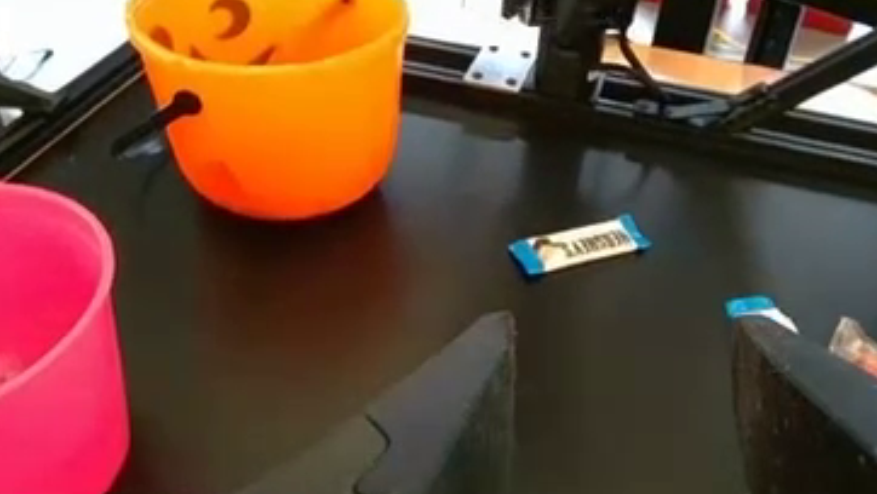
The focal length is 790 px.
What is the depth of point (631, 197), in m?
0.598
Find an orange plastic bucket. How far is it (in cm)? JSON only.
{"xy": [267, 30], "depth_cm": 58.3}
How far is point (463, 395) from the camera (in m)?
0.078
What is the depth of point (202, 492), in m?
0.380
